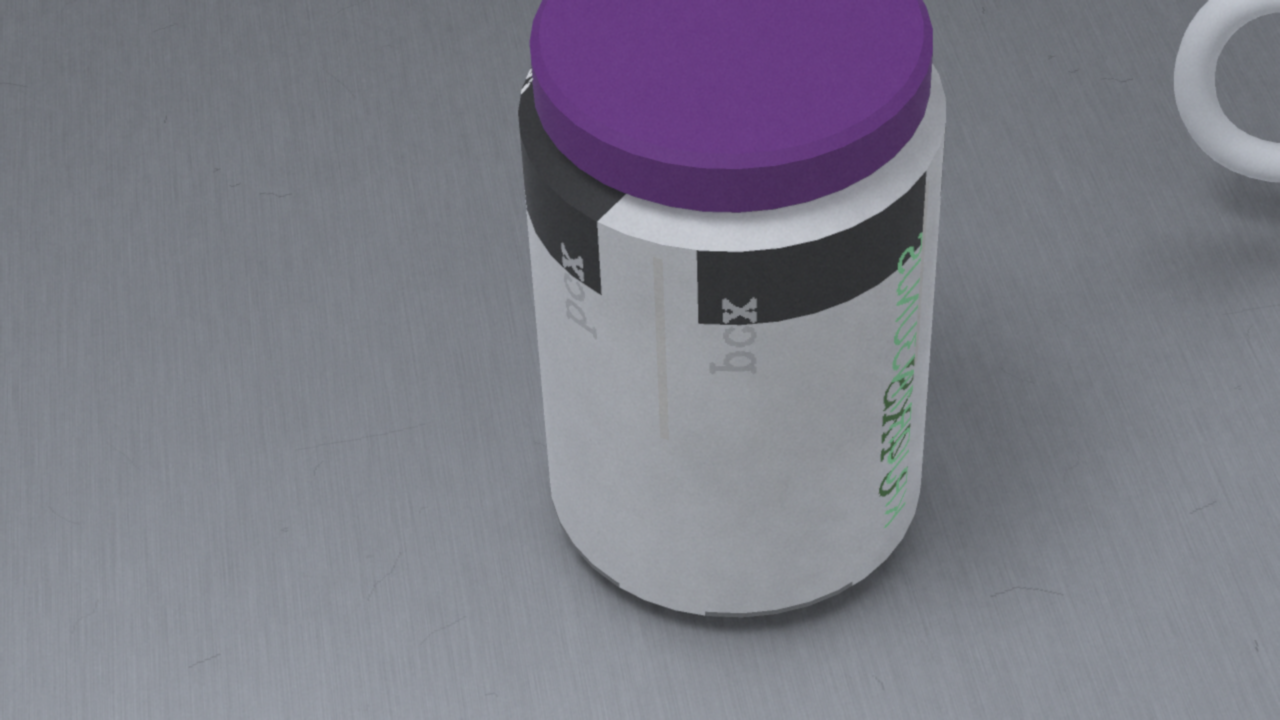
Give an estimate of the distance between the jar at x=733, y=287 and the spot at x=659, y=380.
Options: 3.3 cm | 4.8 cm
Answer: 3.3 cm
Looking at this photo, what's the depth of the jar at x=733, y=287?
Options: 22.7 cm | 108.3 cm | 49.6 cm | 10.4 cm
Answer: 49.6 cm
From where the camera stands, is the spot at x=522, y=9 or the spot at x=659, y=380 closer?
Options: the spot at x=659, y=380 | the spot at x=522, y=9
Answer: the spot at x=659, y=380
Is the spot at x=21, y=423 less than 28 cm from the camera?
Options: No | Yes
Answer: No
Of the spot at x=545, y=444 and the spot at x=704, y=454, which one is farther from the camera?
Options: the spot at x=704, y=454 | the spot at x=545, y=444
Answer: the spot at x=545, y=444
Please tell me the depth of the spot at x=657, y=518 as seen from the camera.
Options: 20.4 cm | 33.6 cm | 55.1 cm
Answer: 55.1 cm
